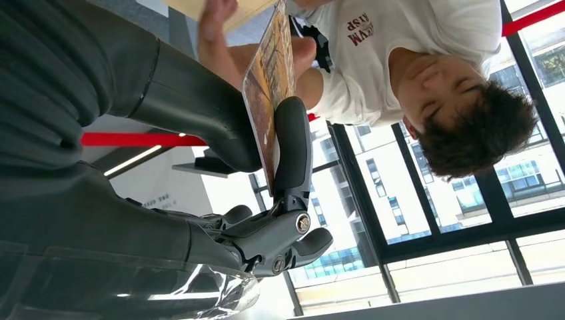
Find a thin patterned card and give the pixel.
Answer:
[270, 86]

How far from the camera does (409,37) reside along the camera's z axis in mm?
656
